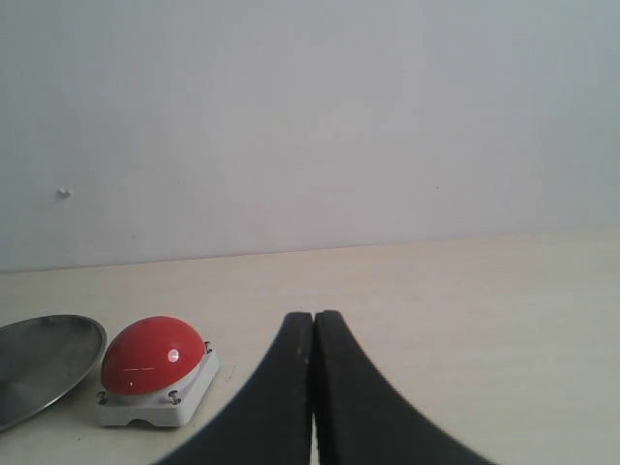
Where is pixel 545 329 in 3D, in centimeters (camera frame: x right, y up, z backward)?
(23.3, -11.4, -47.4)

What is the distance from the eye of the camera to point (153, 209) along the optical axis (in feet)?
2.35

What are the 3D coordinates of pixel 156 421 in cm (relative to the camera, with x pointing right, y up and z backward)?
(-12.6, -17.3, -40.0)

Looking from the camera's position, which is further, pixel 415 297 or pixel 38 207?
pixel 38 207

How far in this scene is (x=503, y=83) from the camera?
60.3 centimetres

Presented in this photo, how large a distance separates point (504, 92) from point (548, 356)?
331 mm

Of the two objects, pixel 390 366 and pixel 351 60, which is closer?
pixel 390 366

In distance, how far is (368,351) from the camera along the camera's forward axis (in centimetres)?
47.1

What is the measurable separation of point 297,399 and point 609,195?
0.70m

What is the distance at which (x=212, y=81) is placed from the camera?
0.63 meters

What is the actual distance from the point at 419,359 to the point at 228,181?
1.218 ft

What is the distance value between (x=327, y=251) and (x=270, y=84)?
0.821ft

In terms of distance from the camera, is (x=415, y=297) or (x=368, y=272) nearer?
(x=415, y=297)

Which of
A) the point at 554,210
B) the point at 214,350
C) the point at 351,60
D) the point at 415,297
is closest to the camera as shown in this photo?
the point at 214,350

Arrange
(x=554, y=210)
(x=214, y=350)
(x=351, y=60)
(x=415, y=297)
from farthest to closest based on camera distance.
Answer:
1. (x=554, y=210)
2. (x=351, y=60)
3. (x=415, y=297)
4. (x=214, y=350)

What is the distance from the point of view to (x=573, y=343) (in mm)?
451

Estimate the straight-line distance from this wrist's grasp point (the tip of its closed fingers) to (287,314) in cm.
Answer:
44.0

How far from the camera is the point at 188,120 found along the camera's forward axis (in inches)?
25.81

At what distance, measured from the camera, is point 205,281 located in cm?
66.1

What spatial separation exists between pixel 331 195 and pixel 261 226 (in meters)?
0.12

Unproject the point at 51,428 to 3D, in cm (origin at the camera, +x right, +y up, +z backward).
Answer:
(-22.6, -19.0, -42.5)

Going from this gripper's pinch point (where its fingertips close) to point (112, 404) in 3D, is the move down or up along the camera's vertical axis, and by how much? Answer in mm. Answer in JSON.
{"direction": "down", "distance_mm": 127}

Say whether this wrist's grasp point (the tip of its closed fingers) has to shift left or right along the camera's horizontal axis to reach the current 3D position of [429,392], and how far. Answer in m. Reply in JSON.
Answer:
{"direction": "right", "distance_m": 0.102}

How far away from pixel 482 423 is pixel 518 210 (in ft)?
1.23

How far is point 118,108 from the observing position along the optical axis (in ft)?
2.16

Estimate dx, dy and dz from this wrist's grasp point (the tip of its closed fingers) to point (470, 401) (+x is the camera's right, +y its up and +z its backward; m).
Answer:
(0.131, -0.121, -0.275)

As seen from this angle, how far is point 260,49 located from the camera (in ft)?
2.00
